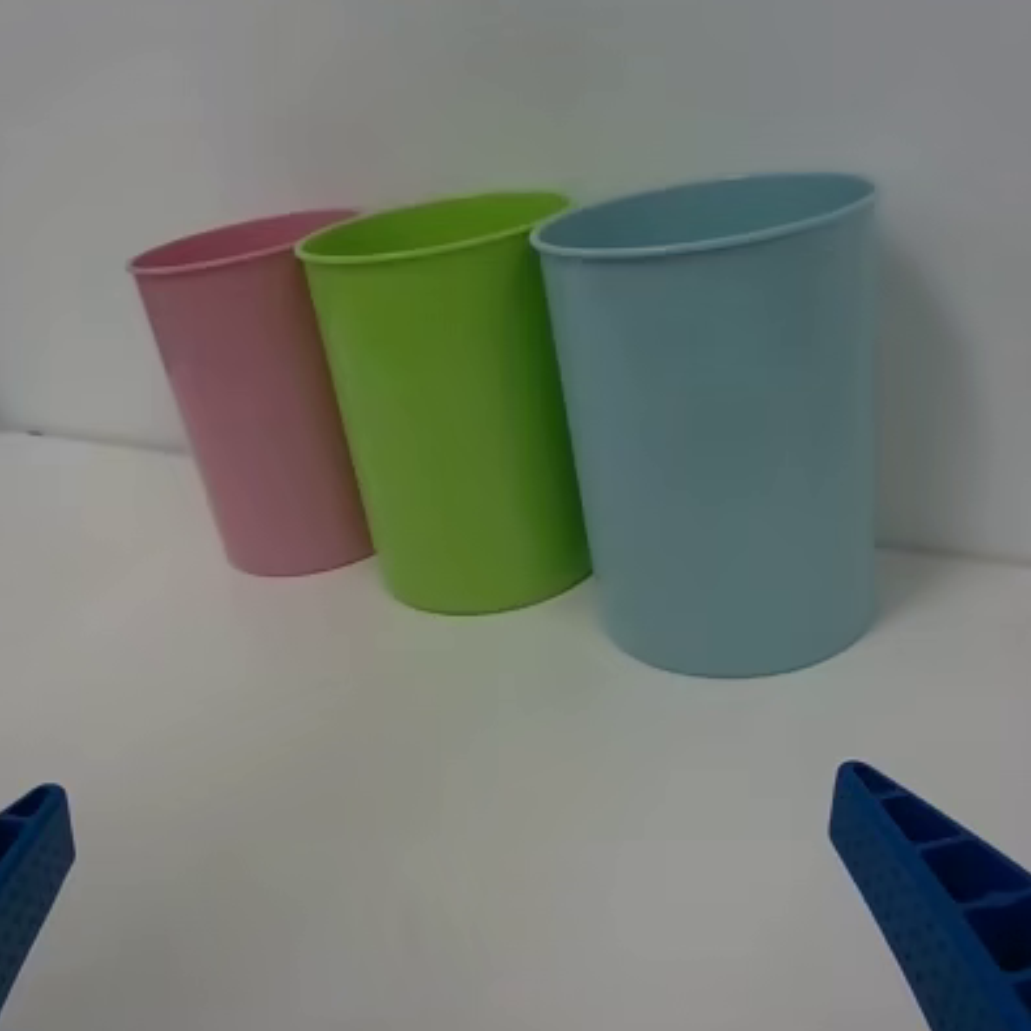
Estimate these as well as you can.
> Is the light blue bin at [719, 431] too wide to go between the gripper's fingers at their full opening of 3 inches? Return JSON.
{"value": true}
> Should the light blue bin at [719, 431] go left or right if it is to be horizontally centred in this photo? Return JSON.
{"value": "left"}
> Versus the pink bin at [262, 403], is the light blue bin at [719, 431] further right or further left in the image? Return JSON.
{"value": "right"}
